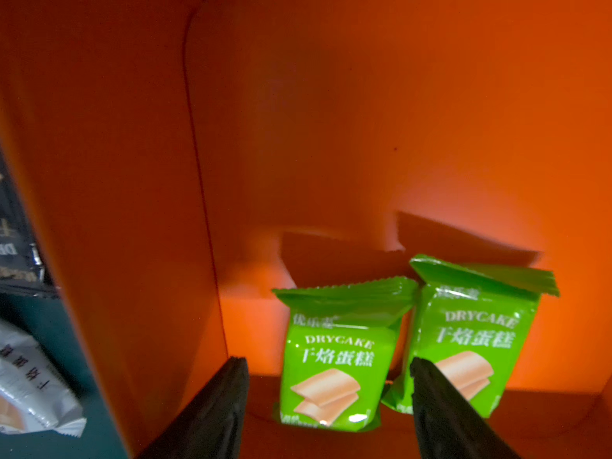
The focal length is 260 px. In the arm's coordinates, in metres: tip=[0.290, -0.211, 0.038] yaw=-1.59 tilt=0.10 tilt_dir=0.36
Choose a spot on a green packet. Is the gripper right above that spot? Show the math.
Green packet: at (345, 320)
Spot straight below the gripper: (331, 353)
Gap right in the image ~ 0.005 m
Gap up in the image ~ 0.013 m
Image right, in the arm's axes = (cos(yaw), sin(yaw)) = (cos(-1.59), sin(-1.59)) = (-0.019, -1.000)
Image up, in the arm's axes = (-sin(yaw), cos(yaw)) = (1.000, -0.019)
Move = gap right * image right + gap up * image up = 0.005 * (-0.019, -1.000) + 0.013 * (1.000, -0.019) = (0.013, -0.005) m
Goal = tip + move = (0.290, -0.211) + (0.013, -0.005) = (0.303, -0.216) m
Distance to move = sqrt(0.013**2 + (-0.005)**2) = 0.014 m
Lined up (within 0.02 m)? 0.014 < 0.02, so yes
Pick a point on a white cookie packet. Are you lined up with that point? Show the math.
White cookie packet: at (20, 385)
Spot straight below the gripper: (331, 353)
Gap right in the image ~ -0.149 m
Gap up in the image ~ -0.029 m
Image right, in the arm's axes = (cos(yaw), sin(yaw)) = (cos(-1.59), sin(-1.59)) = (-0.019, -1.000)
Image up, in the arm's axes = (-sin(yaw), cos(yaw)) = (1.000, -0.019)
Move = gap right * image right + gap up * image up = -0.149 * (-0.019, -1.000) + (-0.029) * (1.000, -0.019) = (-0.026, 0.150) m
Goal = tip + move = (0.290, -0.211) + (-0.026, 0.150) = (0.264, -0.061) m
Distance to move = sqrt((-0.026)**2 + 0.150**2) = 0.152 m
Lined up (within 0.02 m)? 0.152 >= 0.02, so no
